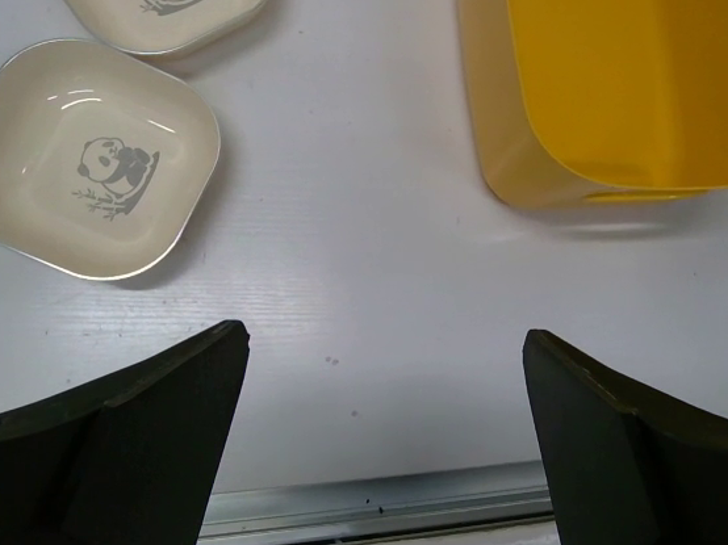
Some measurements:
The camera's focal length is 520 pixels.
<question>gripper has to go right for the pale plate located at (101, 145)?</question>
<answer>no</answer>
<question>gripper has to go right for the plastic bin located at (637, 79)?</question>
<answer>yes</answer>
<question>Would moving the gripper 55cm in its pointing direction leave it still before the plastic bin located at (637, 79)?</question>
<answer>no</answer>
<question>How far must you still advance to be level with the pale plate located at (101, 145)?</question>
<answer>216mm</answer>
